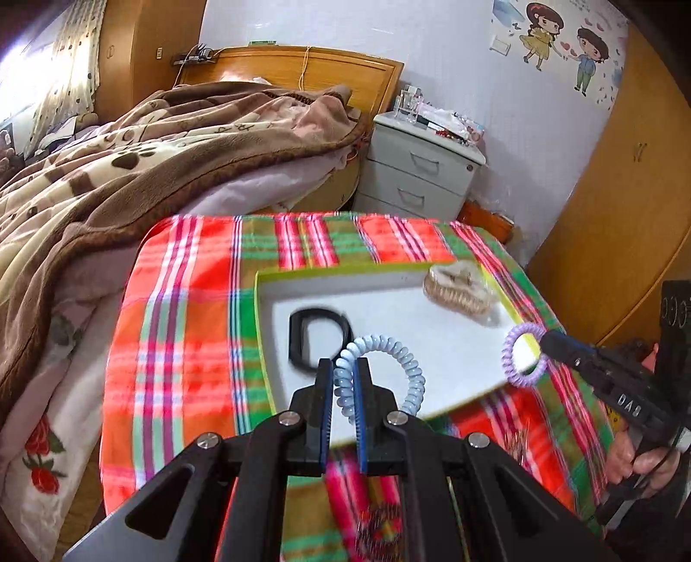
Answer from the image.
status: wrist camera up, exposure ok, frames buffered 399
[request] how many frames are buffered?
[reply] There are 399 frames buffered.
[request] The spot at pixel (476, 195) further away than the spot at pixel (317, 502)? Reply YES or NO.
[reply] YES
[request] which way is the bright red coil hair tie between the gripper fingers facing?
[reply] The coil hair tie at the gripper fingers is pale blue, not bright red.
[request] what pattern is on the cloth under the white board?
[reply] Multicolored plaid
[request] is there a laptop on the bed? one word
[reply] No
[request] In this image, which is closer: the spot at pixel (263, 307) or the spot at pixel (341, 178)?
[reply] spot at pixel (263, 307)
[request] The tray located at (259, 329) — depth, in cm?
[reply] 18.7
